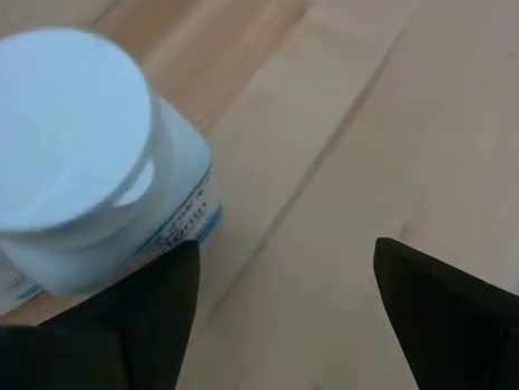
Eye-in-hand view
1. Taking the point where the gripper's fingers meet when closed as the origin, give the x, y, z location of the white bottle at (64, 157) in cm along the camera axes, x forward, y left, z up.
-5.1, 4.1, 2.5
